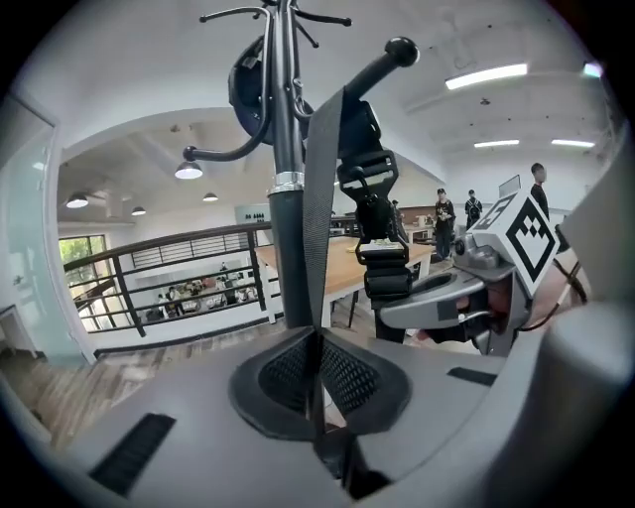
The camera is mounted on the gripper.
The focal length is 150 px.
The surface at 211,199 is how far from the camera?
4.89 m or so.

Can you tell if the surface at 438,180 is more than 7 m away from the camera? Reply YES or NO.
NO

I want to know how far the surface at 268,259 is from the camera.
Looks like 0.86 m.

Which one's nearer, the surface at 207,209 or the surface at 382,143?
Going with the surface at 382,143.

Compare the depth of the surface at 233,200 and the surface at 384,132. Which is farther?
That would be the surface at 233,200.

